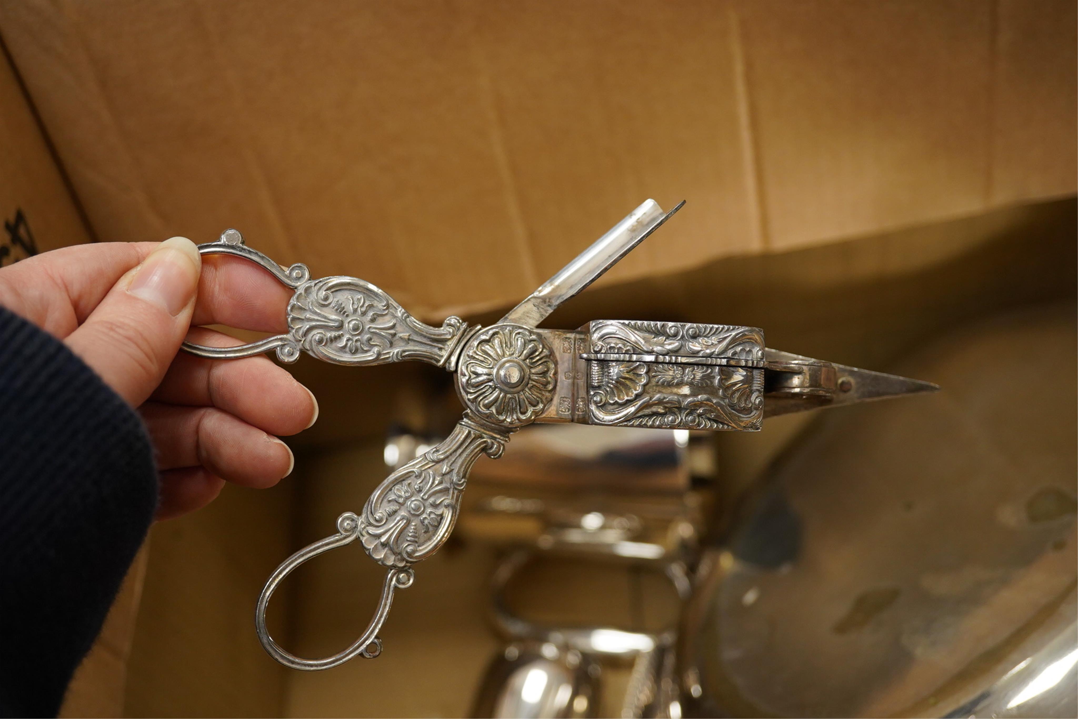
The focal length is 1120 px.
What's the span of the embossed scroll handle at column 339, row 320 along its longest direction?
(1) 0.4 inches (2) 1.3 inches (3) 0.7 inches (4) 2.5 inches
-> (4)
how long the ornate silver scissors is?
(1) 3.2 inches (2) 6.5 inches
-> (2)
At what distance from the camera does the scissor finger loop at column 372, row 629 appear?
(1) 18.9 inches (2) 37.1 inches (3) 4.9 inches (4) 9.6 inches
-> (4)
